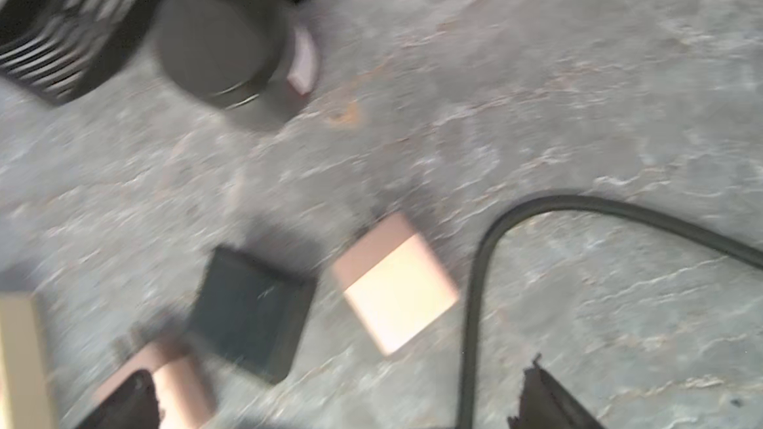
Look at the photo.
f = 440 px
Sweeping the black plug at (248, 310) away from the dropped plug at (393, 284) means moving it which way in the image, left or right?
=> left
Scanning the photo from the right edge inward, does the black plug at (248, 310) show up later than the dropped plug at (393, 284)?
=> yes
